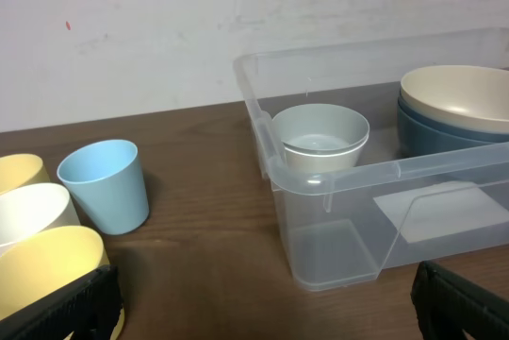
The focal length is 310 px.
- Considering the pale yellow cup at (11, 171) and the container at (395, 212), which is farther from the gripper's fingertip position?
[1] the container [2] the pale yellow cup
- 2
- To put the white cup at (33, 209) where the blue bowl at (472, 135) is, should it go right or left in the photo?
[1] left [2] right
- 2
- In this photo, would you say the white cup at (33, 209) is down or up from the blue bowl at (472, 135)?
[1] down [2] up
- 1
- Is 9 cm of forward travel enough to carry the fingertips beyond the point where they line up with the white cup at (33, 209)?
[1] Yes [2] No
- 2
